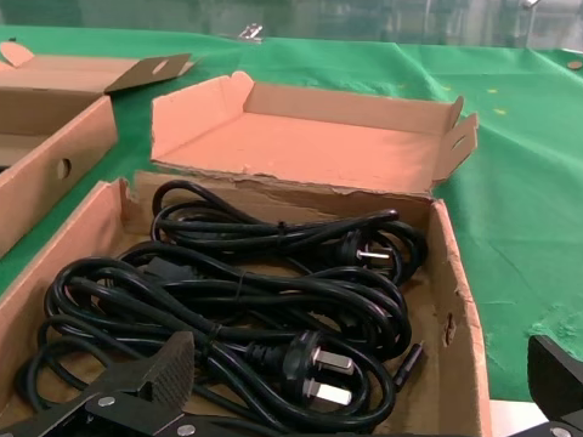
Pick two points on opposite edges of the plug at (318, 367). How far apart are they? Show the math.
Actual span ≈ 4.8 cm
Endpoints: (257, 366), (352, 369)
Span in the image = sqrt((352 - 257)^2 + (369 - 366)^2) = 95 px
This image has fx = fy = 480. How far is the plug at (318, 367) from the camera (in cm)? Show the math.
Distance from the camera = focal length * actual span / span in the image = 480 * 4.8 / 95 = 24.3 cm
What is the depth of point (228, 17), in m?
3.086
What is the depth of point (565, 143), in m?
0.466
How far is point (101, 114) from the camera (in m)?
0.445
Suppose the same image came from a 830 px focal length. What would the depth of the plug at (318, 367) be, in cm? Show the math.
Distance from the camera = focal length * actual span / span in the image = 830 * 4.8 / 95 = 41.9 cm
